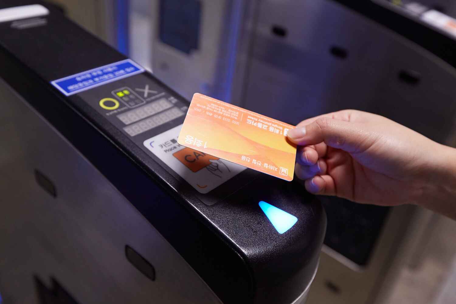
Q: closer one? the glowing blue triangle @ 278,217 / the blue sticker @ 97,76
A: The glowing blue triangle.
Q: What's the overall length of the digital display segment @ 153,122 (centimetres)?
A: 4.6 cm.
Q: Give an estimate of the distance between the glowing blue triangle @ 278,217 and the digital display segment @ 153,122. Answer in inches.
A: 4.9 in.
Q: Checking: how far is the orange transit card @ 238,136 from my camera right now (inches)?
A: 17.9 in.
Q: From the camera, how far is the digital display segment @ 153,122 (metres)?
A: 0.480 m.
